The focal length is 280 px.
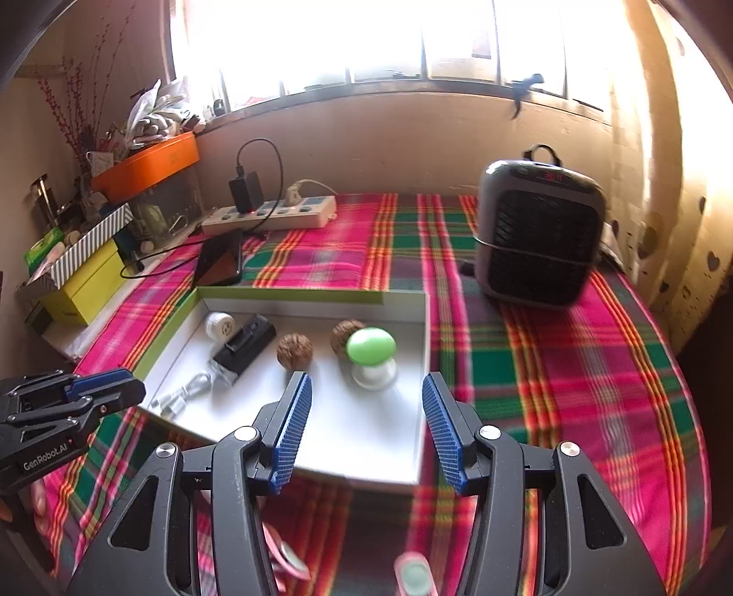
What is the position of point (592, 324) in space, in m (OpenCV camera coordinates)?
(0.230, 0.017, 0.216)

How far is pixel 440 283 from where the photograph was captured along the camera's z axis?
0.286 metres

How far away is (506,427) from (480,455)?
118 millimetres

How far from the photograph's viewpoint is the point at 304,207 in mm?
416

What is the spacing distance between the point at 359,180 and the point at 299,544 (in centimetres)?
56.1

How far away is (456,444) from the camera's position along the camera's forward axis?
0.071m

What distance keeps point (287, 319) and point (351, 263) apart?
10.7cm

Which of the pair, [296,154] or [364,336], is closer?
[364,336]

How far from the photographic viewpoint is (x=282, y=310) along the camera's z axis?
0.263m

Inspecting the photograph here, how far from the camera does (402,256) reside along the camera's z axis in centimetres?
33.1

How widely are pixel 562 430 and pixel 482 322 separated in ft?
0.394

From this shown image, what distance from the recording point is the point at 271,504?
5.56 inches

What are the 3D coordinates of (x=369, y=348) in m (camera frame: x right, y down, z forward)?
(0.004, 0.028, 0.190)

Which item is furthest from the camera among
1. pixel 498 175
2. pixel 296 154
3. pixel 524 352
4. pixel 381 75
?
pixel 296 154

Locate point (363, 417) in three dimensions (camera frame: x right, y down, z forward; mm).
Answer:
(0, 76, 185)

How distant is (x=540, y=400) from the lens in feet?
0.565

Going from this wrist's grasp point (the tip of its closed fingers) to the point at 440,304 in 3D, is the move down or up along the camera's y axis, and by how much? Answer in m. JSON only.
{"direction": "up", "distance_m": 0.040}

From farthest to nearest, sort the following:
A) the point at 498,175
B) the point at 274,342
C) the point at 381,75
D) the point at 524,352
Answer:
the point at 381,75
the point at 274,342
the point at 524,352
the point at 498,175

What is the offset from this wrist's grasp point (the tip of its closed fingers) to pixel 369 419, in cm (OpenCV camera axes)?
(0.3, 4.0, 5.4)

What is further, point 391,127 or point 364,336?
point 391,127

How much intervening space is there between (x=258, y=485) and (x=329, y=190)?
0.519m

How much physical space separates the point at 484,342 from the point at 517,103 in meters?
0.442

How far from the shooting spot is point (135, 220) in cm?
44.4

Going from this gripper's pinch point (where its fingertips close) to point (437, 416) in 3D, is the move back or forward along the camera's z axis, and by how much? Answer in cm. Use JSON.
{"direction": "back", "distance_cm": 3.7}

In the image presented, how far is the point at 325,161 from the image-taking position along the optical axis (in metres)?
0.505

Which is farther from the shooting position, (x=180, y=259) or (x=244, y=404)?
(x=180, y=259)

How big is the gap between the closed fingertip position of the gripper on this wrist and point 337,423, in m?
0.072
